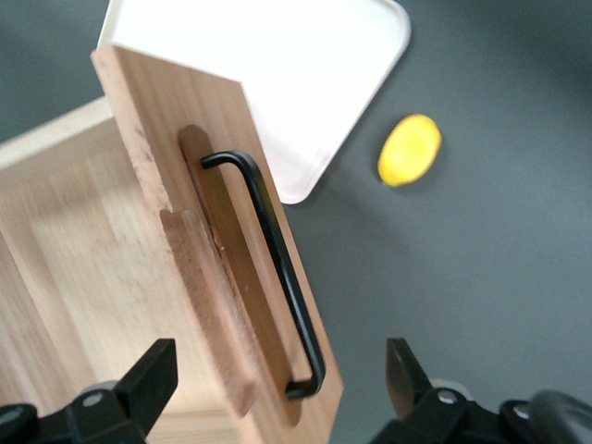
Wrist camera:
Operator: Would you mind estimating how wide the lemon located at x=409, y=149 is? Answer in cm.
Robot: 5.5
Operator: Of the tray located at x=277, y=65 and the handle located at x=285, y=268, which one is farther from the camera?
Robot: tray
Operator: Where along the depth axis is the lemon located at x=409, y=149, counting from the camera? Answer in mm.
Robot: 384
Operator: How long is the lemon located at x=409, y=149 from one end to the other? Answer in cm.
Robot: 8.6
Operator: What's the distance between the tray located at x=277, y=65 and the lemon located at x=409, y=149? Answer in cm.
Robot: 19.8
